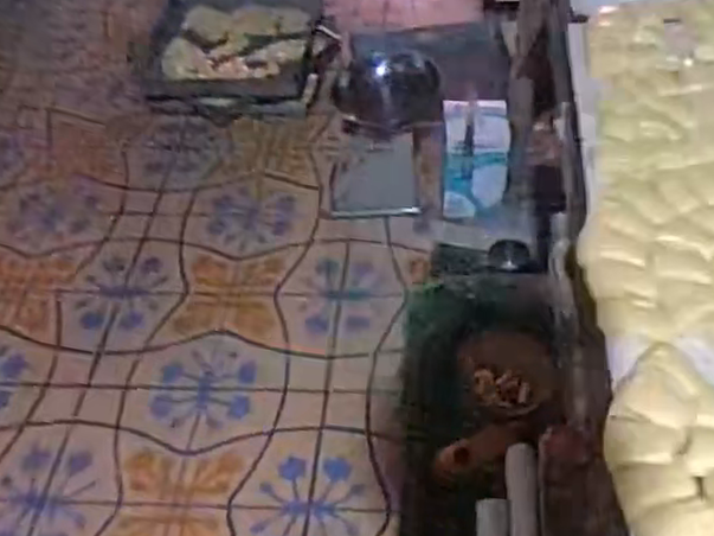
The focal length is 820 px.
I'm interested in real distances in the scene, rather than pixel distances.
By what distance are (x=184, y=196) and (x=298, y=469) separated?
76.4 cm

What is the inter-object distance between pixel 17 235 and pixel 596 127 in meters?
1.56

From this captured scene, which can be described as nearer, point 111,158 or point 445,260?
point 445,260

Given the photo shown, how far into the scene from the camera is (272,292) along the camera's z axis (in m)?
1.83

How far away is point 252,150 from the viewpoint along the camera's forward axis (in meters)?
2.08

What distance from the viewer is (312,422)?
1.63 m

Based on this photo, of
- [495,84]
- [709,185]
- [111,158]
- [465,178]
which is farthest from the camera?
[111,158]

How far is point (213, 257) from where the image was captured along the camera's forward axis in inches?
73.56

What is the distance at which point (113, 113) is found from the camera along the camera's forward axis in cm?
224.1

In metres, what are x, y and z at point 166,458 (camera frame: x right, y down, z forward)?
(-0.361, 0.361, 1.611)

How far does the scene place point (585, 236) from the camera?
0.63 m

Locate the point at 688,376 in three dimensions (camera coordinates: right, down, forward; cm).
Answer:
(23.0, 7.5, 55.7)

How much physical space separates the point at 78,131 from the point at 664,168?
1.78 m

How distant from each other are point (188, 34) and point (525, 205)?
1207 millimetres

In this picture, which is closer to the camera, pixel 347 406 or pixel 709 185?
pixel 709 185

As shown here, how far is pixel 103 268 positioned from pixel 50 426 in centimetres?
36.6

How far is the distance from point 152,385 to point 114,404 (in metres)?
0.08

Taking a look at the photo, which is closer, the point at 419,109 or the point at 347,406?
the point at 347,406

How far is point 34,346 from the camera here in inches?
71.54

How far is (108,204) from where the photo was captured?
6.536 feet

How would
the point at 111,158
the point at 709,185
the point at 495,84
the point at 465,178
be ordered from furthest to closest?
the point at 111,158 → the point at 495,84 → the point at 465,178 → the point at 709,185

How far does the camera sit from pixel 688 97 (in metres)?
0.73

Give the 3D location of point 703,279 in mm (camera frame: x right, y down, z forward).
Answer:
(253, 8, 583)
